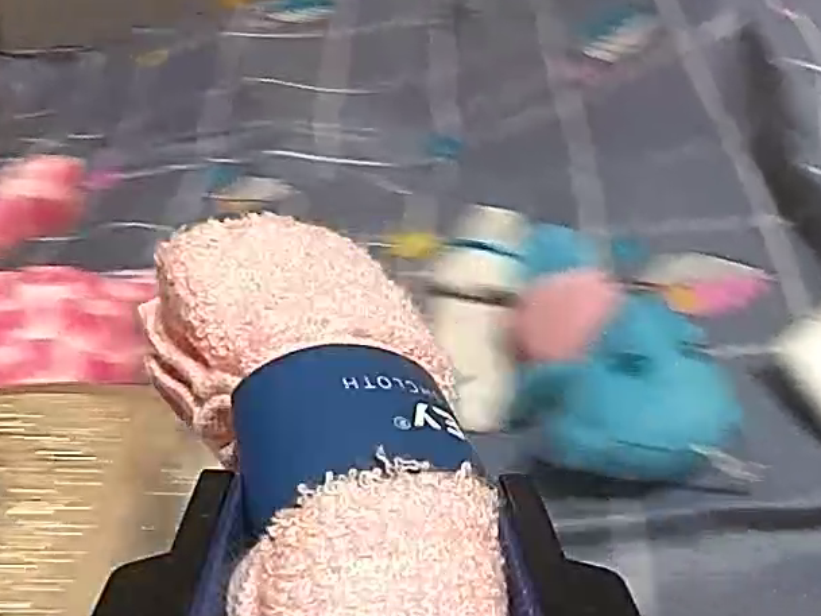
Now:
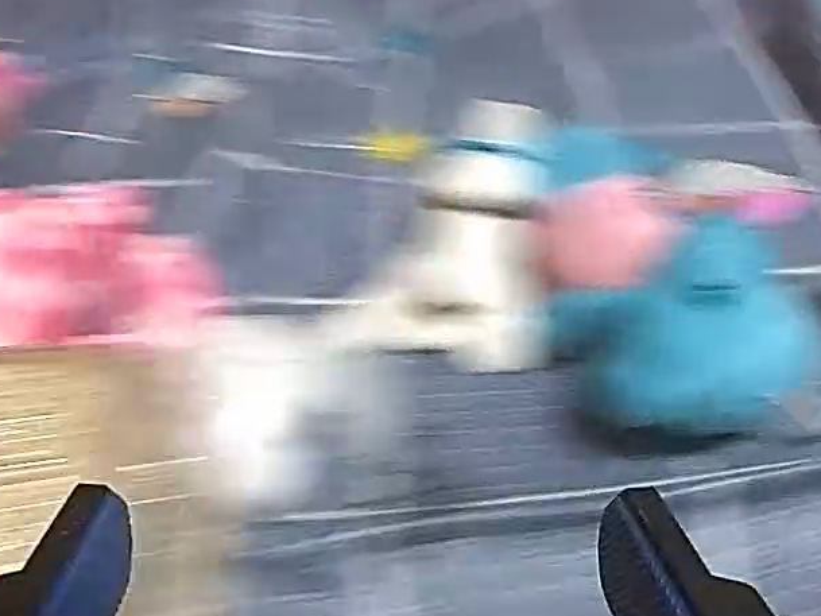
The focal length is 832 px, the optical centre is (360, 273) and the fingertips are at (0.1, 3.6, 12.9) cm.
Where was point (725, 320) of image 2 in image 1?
[640, 385]
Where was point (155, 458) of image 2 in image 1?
[191, 470]
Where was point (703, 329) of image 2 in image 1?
[621, 392]
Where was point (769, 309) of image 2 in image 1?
[684, 377]
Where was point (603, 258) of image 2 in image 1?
[556, 336]
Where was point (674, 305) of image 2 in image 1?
[603, 373]
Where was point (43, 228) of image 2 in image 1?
[113, 301]
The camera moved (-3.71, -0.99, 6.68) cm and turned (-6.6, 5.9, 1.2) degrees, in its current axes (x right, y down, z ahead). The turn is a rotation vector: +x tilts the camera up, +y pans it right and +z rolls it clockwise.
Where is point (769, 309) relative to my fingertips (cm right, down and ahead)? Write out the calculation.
Match in image 1: (684, 377)
Lens distortion: too large to triangulate
Estimated depth ≈ 22.9 cm
Right of the camera ≈ 12.3 cm
Down from the camera ≈ 1.1 cm
From the fingertips = (right, down, depth) − fingertips = (12.3, 1.1, 22.9) − (0.1, 3.6, 12.9) = (12.2, -2.5, 10.0) cm
Would closing now pinch that exact spot? no
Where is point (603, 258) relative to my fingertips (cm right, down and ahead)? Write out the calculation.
Match in image 1: (556, 336)
Lens distortion: small
Without the rotation = (556, 336) rotated by (6.6, -5.9, -1.2) degrees = (467, 237)
Shift in x = 467 − 603 = -136 px
Pixels from centre = 467 − 360 = 107 px
Depth = (focal length × move right − pixels from centre × move ahead) / shift = (832 × (-3.71) − 107 × 6.68) / (-136) = (-3086.72 − 714.76) / (-136) = -3801.48 / (-136) = 28.0 cm
Right of the camera ≈ 8.4 cm
Down from the camera ≈ -0.5 cm
From the fingertips = (right, down, depth) − fingertips = (8.4, -0.5, 28.0) − (0.1, 3.6, 12.9) = (8.3, -4.1, 15.1) cm
Would closing now pinch that exact spot? no
